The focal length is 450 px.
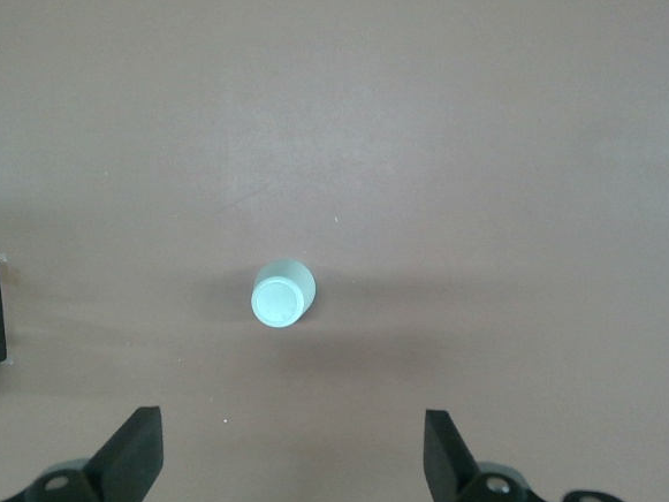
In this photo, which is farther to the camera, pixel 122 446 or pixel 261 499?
pixel 261 499

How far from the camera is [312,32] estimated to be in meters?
0.527

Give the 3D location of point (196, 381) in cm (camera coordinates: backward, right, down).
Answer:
(-57.0, -17.9, 16.9)

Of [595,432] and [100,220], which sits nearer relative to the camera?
[100,220]

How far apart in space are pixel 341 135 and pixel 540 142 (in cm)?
24.1

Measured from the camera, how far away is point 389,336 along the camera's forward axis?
1.858 ft

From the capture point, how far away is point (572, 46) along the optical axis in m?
0.532

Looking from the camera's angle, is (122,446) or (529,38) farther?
(529,38)

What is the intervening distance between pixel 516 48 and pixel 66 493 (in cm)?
59.2

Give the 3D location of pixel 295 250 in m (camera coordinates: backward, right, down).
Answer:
(-0.554, -0.049, -0.001)

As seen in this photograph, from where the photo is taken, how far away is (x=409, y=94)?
0.536m

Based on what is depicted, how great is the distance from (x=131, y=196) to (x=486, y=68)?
456 millimetres

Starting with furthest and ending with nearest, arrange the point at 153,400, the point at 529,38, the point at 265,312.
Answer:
the point at 153,400
the point at 529,38
the point at 265,312

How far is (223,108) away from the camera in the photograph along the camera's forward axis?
1.755 feet

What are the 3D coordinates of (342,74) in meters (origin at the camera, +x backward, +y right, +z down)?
(-0.532, 0.009, -0.210)

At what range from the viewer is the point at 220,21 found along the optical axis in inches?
20.67

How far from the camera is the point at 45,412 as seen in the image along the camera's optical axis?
1.880ft

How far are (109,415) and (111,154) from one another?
336 mm

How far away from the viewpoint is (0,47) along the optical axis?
52.5 cm

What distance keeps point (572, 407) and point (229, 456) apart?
17.93 inches

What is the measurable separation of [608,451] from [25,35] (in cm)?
90.1

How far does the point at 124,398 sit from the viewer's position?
572 mm

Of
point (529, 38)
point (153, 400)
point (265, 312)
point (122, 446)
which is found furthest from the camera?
point (153, 400)
